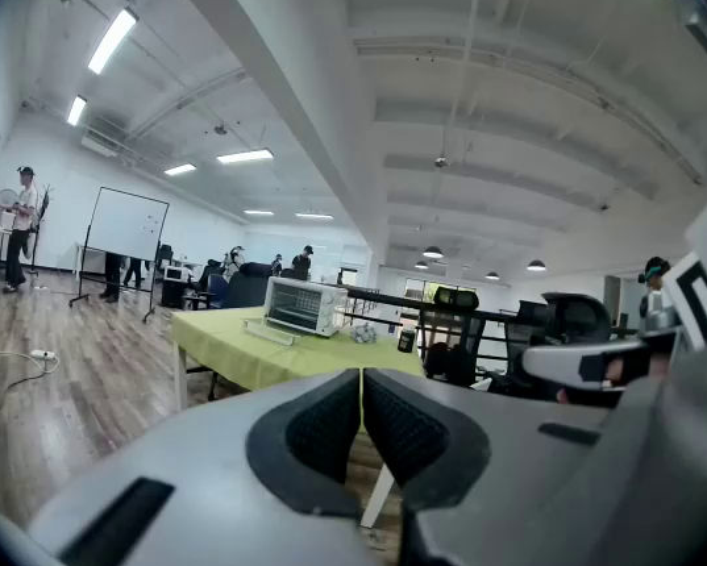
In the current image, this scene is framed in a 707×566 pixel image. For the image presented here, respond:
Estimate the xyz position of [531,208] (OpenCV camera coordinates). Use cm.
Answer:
(414.9, -168.4, 352.1)

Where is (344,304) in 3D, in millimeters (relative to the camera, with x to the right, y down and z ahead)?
(-58, 138, 1258)

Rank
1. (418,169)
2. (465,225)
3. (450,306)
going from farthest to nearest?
1. (465,225)
2. (418,169)
3. (450,306)

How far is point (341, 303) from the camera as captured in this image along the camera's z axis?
119.3 cm

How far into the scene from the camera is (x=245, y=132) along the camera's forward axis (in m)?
2.995

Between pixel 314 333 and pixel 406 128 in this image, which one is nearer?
pixel 314 333

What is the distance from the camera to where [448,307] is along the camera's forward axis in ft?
4.816

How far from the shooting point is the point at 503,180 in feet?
10.016

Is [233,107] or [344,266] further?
[344,266]

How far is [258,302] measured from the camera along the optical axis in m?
1.861

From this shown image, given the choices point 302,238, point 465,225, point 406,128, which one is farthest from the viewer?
point 302,238

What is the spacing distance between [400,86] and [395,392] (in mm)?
3252

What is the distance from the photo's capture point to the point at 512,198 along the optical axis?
3.443 metres

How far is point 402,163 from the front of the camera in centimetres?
350.4

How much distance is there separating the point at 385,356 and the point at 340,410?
36.99 inches

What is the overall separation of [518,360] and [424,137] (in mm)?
3342

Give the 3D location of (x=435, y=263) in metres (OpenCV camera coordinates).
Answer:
(2.456, -0.560, 5.720)

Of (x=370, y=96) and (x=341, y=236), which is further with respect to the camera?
(x=341, y=236)

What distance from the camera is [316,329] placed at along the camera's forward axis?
1071 millimetres

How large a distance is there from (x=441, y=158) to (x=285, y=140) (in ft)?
9.620

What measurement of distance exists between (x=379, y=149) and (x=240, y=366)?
152.44 inches

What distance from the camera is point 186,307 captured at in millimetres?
3294

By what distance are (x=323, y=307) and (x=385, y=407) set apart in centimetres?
98.9
